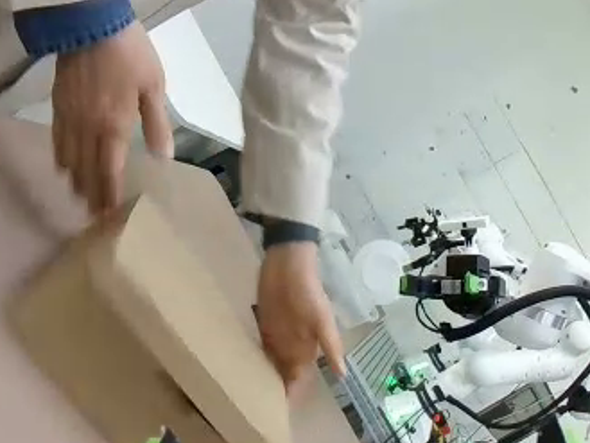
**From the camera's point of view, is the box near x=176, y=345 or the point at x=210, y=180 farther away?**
The point at x=210, y=180, I'd say.

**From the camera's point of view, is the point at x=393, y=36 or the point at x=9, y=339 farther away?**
The point at x=393, y=36, I'd say.

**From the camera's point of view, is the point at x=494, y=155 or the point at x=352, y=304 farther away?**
The point at x=494, y=155, I'd say.

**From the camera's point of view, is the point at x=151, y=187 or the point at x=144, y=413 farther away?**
The point at x=151, y=187, I'd say.

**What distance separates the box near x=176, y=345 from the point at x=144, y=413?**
Roughly 69 mm.

